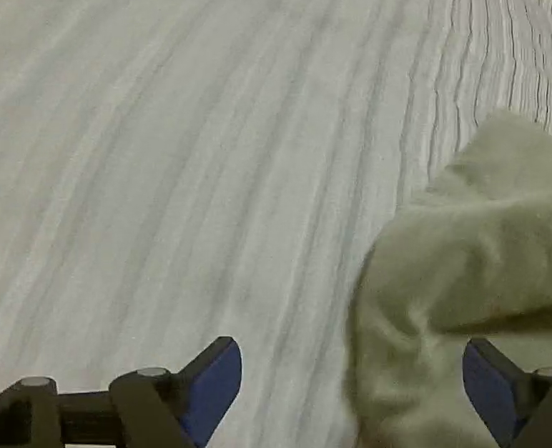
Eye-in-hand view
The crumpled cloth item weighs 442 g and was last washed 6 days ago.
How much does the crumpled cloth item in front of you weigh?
It weighs 442 g
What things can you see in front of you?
I can see a crumpled greenish cloth item lying on a pale, ridged fabric surface, along with my two gripper fingers.
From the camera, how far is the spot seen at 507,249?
23.5 cm
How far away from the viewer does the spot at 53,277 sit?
22.6 cm
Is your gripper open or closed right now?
It is open
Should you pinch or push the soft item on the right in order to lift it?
Pinch
